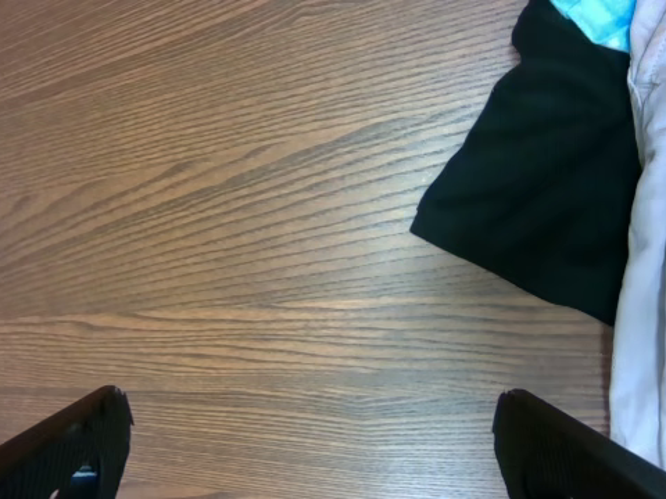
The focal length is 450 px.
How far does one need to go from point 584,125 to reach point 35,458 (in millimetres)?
282

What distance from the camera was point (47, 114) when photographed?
1.283 ft

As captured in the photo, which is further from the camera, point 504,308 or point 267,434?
point 267,434

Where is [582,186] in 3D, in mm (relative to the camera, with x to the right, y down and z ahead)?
(140, -36, 259)

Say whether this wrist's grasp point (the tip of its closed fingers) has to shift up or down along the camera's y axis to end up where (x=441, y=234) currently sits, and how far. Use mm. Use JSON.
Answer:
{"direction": "up", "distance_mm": 44}

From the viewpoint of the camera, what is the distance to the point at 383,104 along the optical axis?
300 mm

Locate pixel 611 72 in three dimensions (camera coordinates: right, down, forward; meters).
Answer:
(0.148, -0.094, 0.245)

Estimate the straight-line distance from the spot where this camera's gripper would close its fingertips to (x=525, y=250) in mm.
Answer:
220

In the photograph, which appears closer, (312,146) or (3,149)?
(312,146)

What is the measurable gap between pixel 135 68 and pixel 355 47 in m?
0.185

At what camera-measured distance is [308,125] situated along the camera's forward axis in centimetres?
31.8

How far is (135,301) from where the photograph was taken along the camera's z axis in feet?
1.273

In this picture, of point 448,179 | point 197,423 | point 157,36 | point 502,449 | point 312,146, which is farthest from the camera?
point 197,423

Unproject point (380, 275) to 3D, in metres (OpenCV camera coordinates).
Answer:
(0.033, 0.018, 0.317)

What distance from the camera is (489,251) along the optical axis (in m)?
0.283

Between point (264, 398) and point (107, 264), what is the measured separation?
0.184 metres

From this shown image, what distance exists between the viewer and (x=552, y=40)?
0.251 m

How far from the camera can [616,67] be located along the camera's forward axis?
0.799 ft

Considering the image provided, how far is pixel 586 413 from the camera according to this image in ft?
0.944

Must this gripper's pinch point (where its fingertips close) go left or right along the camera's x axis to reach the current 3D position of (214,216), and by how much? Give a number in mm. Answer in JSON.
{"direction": "left", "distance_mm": 89}

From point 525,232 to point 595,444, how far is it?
0.221 metres

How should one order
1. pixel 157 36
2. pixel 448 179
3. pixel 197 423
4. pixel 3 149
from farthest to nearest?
pixel 3 149 → pixel 197 423 → pixel 157 36 → pixel 448 179

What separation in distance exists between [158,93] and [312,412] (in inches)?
11.02

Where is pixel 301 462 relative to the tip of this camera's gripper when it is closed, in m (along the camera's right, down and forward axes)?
(-0.020, 0.135, 0.262)

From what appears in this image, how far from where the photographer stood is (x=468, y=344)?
305mm

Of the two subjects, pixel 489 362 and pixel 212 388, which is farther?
pixel 212 388

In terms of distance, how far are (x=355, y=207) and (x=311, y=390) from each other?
0.144 meters
